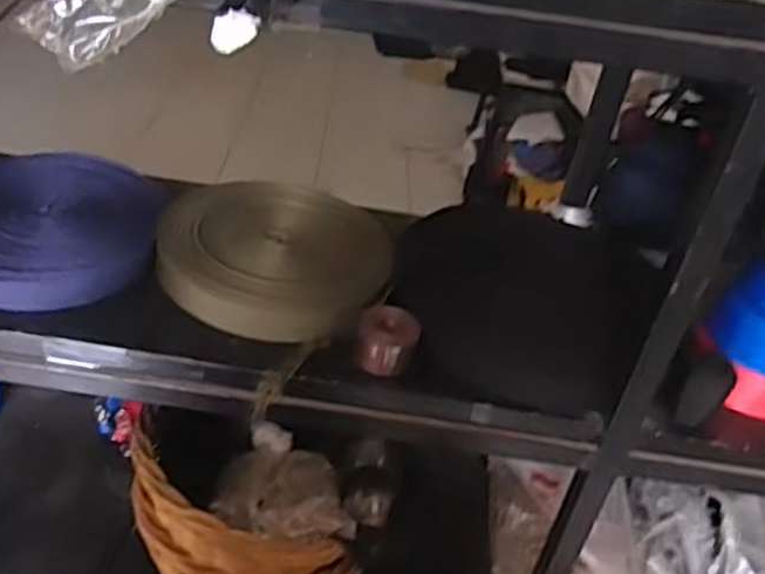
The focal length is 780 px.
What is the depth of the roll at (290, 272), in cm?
57.4
